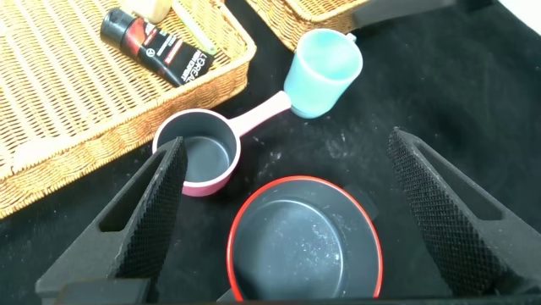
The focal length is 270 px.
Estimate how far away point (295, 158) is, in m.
0.36
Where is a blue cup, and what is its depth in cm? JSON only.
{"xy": [325, 69], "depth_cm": 35.4}
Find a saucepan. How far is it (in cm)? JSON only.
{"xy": [305, 249], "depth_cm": 31.1}
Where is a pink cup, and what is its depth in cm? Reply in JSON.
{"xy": [211, 132], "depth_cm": 32.7}
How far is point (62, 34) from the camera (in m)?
0.35
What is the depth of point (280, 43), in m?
0.43
